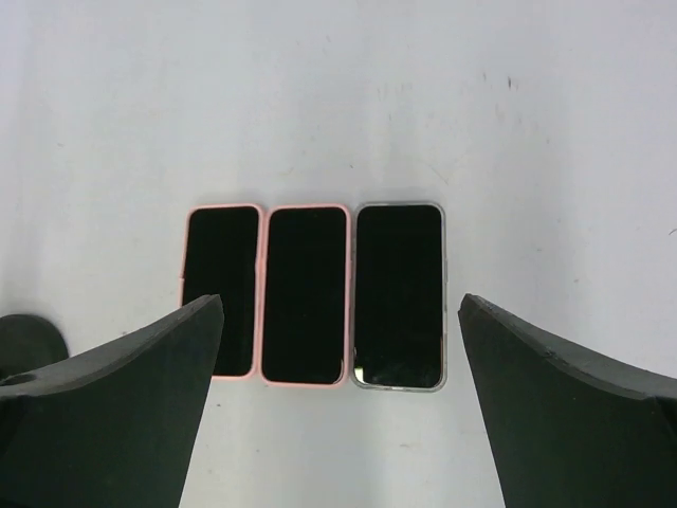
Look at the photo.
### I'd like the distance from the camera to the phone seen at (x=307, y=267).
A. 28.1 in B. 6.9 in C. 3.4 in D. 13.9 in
D

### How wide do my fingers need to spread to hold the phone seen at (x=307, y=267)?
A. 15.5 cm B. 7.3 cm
B

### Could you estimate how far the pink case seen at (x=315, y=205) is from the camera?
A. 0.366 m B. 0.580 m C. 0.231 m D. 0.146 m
A

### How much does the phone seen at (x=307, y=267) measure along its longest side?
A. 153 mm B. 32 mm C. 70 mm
A

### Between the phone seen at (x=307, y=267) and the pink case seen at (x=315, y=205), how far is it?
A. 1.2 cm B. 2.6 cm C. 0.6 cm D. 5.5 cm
D

